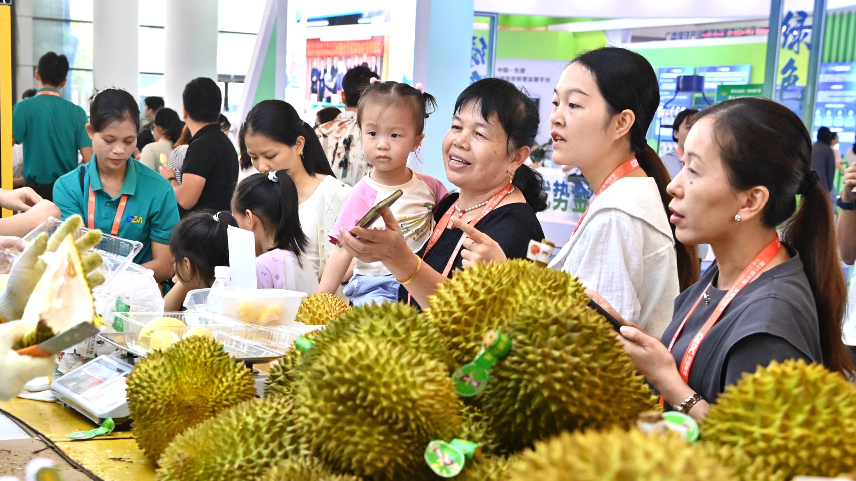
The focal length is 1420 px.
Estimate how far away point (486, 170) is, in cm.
277.8
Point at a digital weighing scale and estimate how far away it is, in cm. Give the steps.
Pixel: (96, 387)
Opposite edges: (59, 398), (133, 368)
Size in pixels = √((133 − 59)² + (398 − 368)²) = 80 px
Real size ≈ 13.0 cm
Depth = focal length × real size / size in pixels = 1420 × 13.0 / 80 = 230.8 cm
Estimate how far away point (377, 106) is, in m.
3.167
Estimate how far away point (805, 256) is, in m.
2.045
